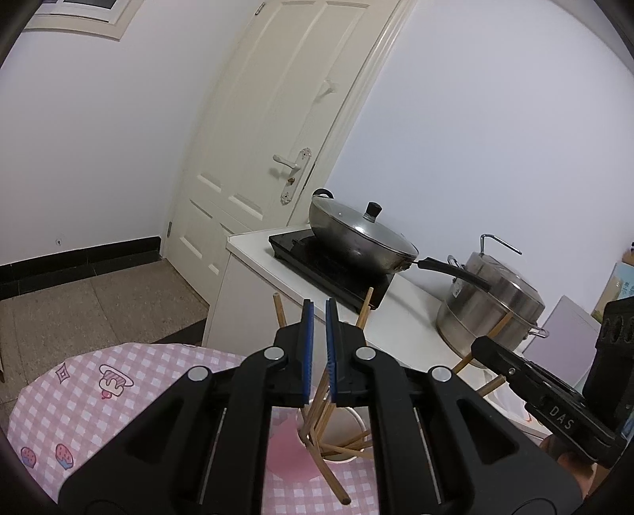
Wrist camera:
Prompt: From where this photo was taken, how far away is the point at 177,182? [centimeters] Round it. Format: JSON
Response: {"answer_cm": 133}

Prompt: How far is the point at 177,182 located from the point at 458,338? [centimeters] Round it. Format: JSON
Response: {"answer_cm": 161}

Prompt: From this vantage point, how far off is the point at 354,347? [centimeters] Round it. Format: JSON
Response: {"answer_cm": 9}

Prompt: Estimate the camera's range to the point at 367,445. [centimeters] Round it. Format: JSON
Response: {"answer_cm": 17}

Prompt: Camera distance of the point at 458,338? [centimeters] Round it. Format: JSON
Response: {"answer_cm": 50}

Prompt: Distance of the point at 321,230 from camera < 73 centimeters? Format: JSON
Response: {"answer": true}

